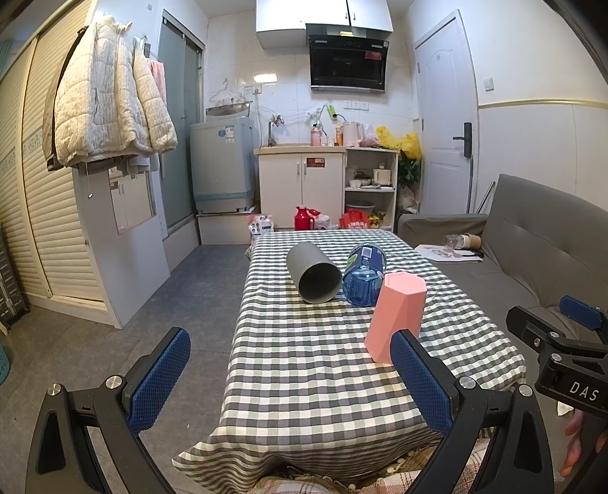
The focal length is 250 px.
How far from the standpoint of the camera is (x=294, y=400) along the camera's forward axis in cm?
21.3

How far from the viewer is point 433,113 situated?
172.9 centimetres

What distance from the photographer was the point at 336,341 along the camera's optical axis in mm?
299

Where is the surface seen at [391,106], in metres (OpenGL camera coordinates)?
(0.912, 1.439, -2.103)

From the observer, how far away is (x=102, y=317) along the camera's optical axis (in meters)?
0.959

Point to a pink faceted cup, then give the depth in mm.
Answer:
(395, 314), 238 mm

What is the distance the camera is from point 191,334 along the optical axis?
39.95 inches

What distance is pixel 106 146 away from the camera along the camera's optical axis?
2.230 feet

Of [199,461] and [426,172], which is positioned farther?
[426,172]

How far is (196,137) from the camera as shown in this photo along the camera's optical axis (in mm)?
1769

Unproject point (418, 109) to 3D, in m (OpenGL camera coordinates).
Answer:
(1.166, 1.387, -1.988)

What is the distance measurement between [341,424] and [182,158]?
2.105m

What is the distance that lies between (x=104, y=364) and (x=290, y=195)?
1804mm

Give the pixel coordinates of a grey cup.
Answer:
[314,272]

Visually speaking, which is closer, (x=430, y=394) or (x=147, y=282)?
(x=430, y=394)

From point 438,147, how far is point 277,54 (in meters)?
1.797

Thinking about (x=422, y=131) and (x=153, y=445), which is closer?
(x=153, y=445)

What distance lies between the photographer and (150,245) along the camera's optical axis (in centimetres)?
130.9

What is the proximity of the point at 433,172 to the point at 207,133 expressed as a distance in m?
1.959

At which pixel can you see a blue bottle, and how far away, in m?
[364,275], 0.346 m
